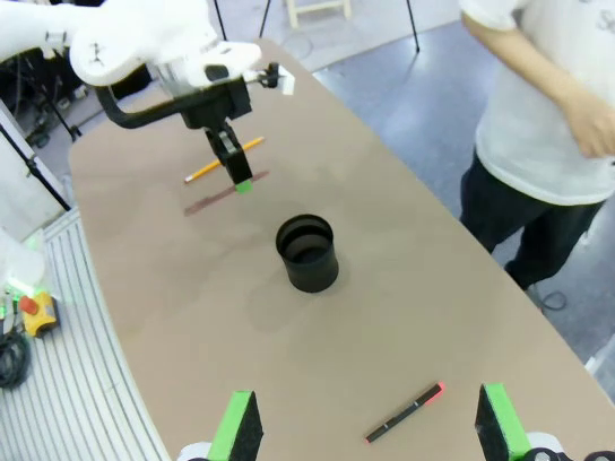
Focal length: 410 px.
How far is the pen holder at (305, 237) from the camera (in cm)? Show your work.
True size ≈ 11.8 cm
Edges: (297, 217), (321, 290)
Apparent size = √((321 − 297)² + (290 − 217)²) = 77 px
Depth = focal length × true size ÷ apparent size = 410 × 11.8 ÷ 77 = 62.8 cm
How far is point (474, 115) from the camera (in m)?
2.072
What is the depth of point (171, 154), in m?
0.775
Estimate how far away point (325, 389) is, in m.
0.576
